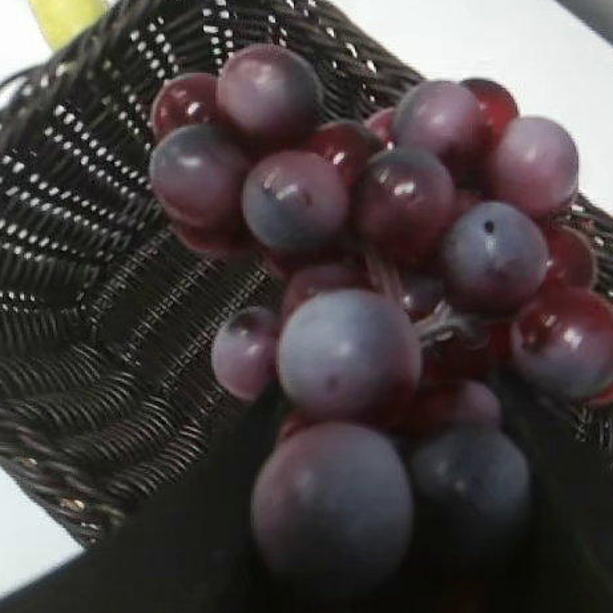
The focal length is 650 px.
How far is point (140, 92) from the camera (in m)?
0.303
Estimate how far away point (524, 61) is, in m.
0.391
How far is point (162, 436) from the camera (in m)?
0.289
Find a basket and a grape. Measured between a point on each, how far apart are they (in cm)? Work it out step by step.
Basket: pixel (99, 403), depth ≈ 27.9 cm
Grape: pixel (333, 505), depth ≈ 7.2 cm
Gap across the image ≈ 12.4 cm
Depth gap = 27.9 - 7.2 = 20.7 cm
Distance = √(gap across the image² + depth gap²) = √(12.4² + 20.7²) = 24.1 cm
